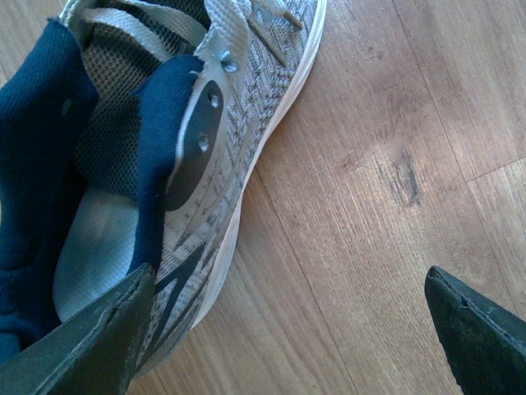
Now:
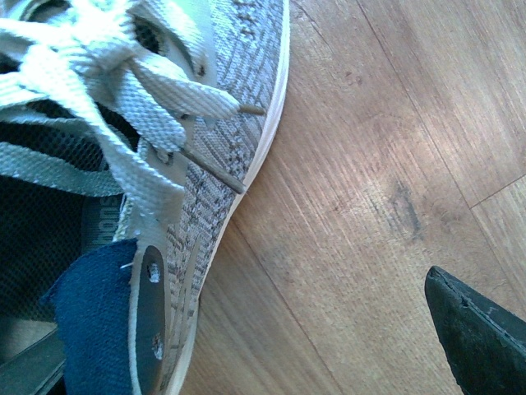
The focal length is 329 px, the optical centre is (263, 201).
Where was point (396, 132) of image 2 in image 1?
[407, 105]
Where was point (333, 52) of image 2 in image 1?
[359, 28]
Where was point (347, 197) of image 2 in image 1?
[355, 156]
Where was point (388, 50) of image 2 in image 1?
[408, 31]
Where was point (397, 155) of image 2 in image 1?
[405, 126]
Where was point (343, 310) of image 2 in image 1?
[339, 257]
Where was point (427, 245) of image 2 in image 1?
[423, 210]
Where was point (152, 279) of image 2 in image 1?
on the gripper
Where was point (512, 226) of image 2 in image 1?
[503, 204]
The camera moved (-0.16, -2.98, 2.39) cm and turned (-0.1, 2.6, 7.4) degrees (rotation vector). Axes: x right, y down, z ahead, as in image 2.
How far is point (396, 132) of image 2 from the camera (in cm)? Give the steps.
In image 1: (407, 105)
Lens distortion: small
With the camera's turn undone = (407, 105) rotated by (0.1, -2.6, -7.4) degrees = (376, 90)
Disparity in y = 90 - 132 = -42 px
Pixels from centre = 90 - 201 = -111 px
Depth = (focal length · move down - pixels from centre · move ahead) / disparity = (329 · (-2.98) - (-111) · 2.39) / (-42) = (-980.42 - (-265.29)) / (-42) = -715.13 / (-42) = 17.0 cm
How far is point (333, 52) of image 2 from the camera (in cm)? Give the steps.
In image 1: (359, 28)
Lens distortion: small
With the camera's turn undone = (359, 28) rotated by (0.1, -2.6, -7.4) degrees = (320, 19)
Disparity in y = 19 - 52 = -33 px
Pixels from centre = 19 - 201 = -182 px
Depth = (focal length · move down - pixels from centre · move ahead) / disparity = (329 · (-2.98) - (-182) · 2.39) / (-33) = (-980.42 - (-434.98)) / (-33) = -545.44 / (-33) = 16.5 cm
